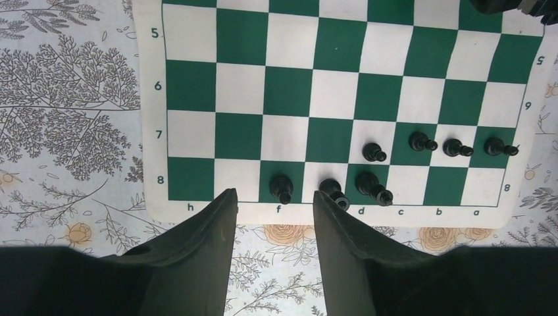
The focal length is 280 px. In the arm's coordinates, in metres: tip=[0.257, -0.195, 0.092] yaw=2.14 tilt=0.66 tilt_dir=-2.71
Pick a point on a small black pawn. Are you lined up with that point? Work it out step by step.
Small black pawn: at (281, 184)
Going straight down, the gripper lands at: (266, 160)
Offset right in the image: about 0.011 m
Offset up in the image: about -0.018 m
Image right, in the arm's axes = (cos(yaw), sin(yaw)) = (cos(2.14), sin(2.14)) = (-0.539, 0.842)
Image up, in the arm's axes = (-sin(yaw), cos(yaw)) = (-0.842, -0.539)
Move = offset right * image right + offset up * image up = 0.011 * (-0.539, 0.842) + (-0.018) * (-0.842, -0.539) = (0.009, 0.019) m
Target = tip + move = (0.257, -0.195) + (0.009, 0.019) = (0.266, -0.176) m
Length of the move = sqrt(0.009^2 + 0.019^2) = 0.021 m
Lined up (within 0.02 m)? 0.021 >= 0.02, so no
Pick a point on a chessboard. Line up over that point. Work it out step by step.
Chessboard: at (285, 82)
Going straight down, the gripper lands at: (266, 160)
Offset right in the image: about 0.016 m
Offset up in the image: about 0.062 m
Image right, in the arm's axes = (cos(yaw), sin(yaw)) = (cos(2.14), sin(2.14)) = (-0.539, 0.842)
Image up, in the arm's axes = (-sin(yaw), cos(yaw)) = (-0.842, -0.539)
Move = offset right * image right + offset up * image up = 0.016 * (-0.539, 0.842) + 0.062 * (-0.842, -0.539) = (-0.061, -0.020) m
Target = tip + move = (0.257, -0.195) + (-0.061, -0.020) = (0.196, -0.215) m
Length of the move = sqrt((-0.061)^2 + (-0.020)^2) = 0.064 m
Lined up before moving (within 0.02 m)? 0.064 >= 0.02, so no
